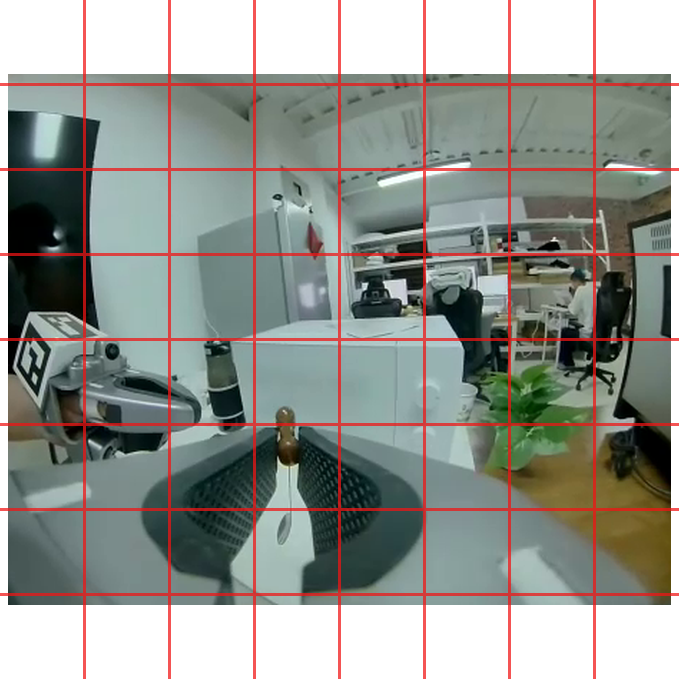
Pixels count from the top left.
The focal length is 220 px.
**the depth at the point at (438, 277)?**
about 1.59 m

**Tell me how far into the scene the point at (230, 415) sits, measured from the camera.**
about 0.51 m

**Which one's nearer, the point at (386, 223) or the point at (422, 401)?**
the point at (422, 401)

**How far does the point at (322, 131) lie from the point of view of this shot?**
about 1.70 m

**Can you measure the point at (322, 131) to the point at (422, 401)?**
about 2.63 m

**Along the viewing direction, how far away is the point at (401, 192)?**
about 3.34 m

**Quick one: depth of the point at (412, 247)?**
about 5.00 m

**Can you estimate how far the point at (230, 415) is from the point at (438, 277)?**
about 1.64 m

